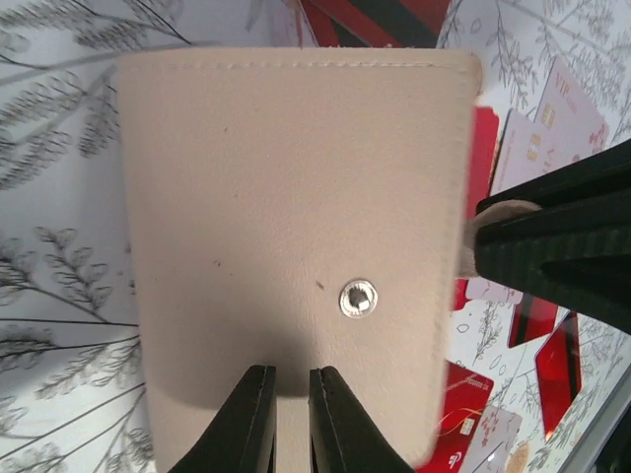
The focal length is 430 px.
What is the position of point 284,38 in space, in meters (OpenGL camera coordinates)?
(-0.008, 0.053, -0.113)

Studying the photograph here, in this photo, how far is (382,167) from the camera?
9.1 cm

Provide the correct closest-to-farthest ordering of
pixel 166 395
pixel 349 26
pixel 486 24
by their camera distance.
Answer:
pixel 166 395, pixel 349 26, pixel 486 24

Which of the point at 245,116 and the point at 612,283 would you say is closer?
the point at 245,116

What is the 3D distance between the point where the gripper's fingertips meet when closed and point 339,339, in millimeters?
15

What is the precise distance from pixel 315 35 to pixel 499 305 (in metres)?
0.165

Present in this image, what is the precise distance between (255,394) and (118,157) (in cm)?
6.0

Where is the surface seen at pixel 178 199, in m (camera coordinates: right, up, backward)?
(-0.027, 0.007, -0.083)

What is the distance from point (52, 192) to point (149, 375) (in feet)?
0.153

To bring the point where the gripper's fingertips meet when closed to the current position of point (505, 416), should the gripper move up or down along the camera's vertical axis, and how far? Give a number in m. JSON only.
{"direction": "down", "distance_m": 0.069}

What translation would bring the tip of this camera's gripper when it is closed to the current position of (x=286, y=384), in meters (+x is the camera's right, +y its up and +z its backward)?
(-0.002, 0.000, -0.003)

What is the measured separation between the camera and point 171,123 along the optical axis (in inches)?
3.12

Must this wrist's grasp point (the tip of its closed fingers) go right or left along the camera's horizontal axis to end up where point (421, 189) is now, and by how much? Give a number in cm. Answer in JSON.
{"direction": "right", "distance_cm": 2.7}

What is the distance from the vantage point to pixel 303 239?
9.0cm

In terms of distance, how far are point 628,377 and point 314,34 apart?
1.441 feet

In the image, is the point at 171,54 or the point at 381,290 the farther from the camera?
the point at 381,290

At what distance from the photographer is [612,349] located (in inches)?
14.12

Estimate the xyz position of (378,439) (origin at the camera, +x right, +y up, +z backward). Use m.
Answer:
(0.009, -0.029, -0.061)

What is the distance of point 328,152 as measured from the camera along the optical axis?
0.087 metres

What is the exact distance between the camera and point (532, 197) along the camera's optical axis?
0.110 m

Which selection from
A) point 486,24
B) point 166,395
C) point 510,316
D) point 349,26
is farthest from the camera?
point 510,316

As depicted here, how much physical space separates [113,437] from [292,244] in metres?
0.069

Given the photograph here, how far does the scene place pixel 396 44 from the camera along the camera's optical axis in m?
0.136

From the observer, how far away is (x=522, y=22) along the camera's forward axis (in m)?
0.184

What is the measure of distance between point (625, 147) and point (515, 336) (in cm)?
16.0

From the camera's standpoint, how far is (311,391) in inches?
3.17

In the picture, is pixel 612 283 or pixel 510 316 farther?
pixel 510 316
